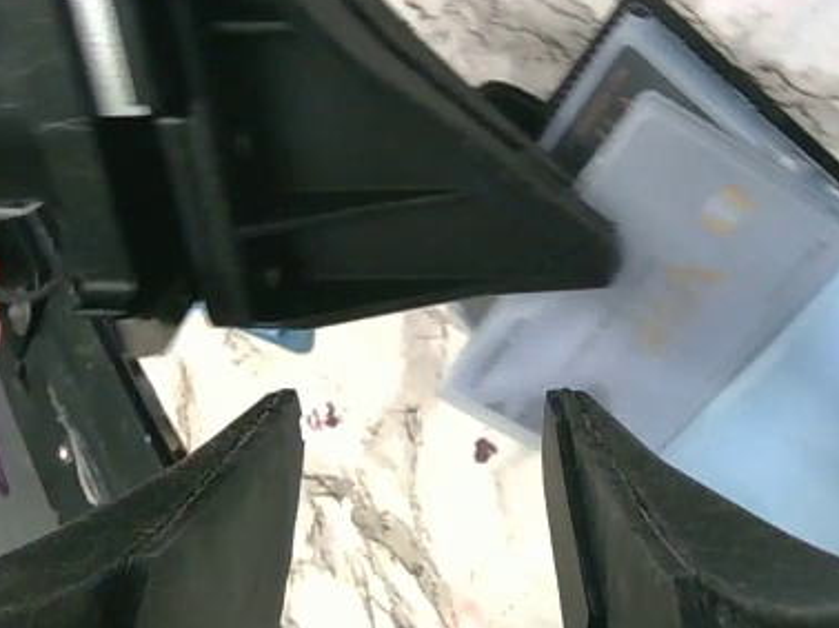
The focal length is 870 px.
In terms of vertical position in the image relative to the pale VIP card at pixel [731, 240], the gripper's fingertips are further down.
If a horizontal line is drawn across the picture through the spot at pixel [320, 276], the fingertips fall below it.
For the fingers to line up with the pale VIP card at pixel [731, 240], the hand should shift 2.6 in right.
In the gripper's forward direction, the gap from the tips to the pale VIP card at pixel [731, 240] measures 2.0 in.
